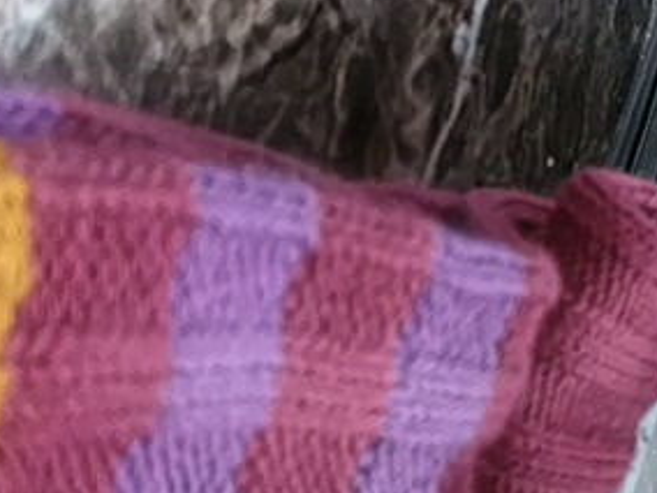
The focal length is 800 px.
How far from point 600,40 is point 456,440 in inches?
3.96

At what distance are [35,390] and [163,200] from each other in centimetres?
1.2

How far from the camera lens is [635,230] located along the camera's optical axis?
73mm

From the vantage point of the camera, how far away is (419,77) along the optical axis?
89mm

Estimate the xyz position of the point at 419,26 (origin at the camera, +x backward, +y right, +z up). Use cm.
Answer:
(-8.7, 1.0, 2.5)

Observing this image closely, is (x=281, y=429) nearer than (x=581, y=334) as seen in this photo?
Yes

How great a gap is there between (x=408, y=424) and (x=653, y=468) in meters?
0.241

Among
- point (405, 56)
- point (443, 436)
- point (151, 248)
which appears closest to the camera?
point (151, 248)

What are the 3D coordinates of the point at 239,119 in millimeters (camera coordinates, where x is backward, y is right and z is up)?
(-67, -8, 11)

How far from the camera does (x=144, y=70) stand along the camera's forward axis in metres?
0.057

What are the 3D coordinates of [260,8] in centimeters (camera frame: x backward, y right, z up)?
(-6.6, -0.6, 2.0)

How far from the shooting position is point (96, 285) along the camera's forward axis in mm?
40

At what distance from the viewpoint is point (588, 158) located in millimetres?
145

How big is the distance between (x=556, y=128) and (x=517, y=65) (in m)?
0.022

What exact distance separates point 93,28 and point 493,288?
0.036m

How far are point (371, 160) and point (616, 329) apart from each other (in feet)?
0.102

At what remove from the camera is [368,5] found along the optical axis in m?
0.078

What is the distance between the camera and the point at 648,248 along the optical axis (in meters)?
0.073

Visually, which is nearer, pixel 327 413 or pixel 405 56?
pixel 327 413

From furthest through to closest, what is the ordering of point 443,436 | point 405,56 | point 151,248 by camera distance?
1. point 405,56
2. point 443,436
3. point 151,248

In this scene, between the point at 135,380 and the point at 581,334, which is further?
the point at 581,334

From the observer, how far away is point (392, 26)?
3.25 inches

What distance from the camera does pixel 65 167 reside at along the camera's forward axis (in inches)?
1.51
